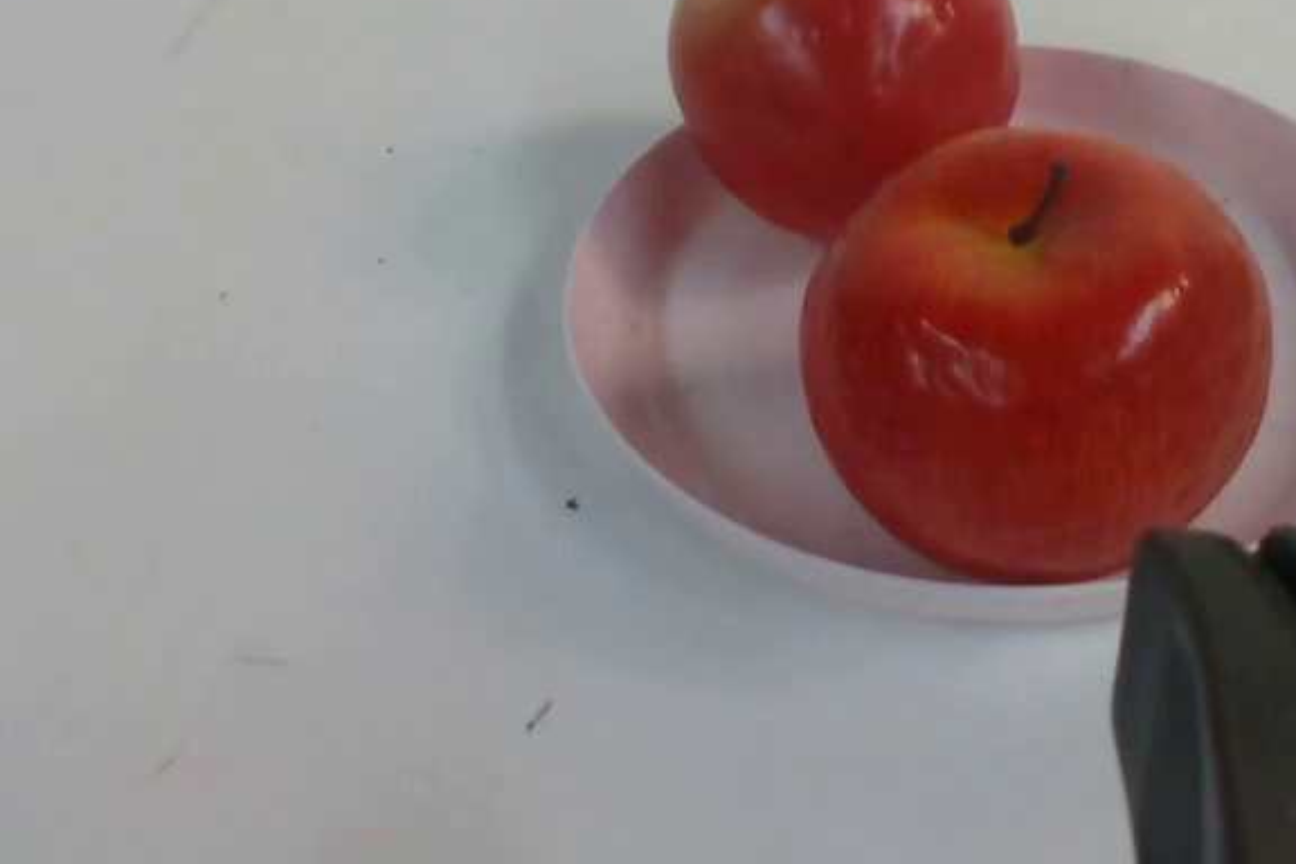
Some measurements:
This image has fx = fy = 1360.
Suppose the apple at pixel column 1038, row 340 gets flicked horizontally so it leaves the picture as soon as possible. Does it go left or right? right
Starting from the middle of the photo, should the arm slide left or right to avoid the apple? left
